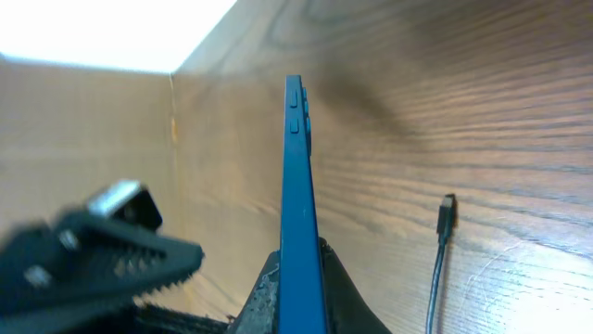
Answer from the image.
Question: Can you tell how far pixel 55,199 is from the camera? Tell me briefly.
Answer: It's about 70.6 cm away.

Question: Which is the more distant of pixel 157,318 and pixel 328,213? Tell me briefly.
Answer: The farther one is pixel 328,213.

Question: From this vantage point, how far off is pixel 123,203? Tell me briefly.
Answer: That's 21.3 cm.

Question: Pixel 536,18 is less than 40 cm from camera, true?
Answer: yes

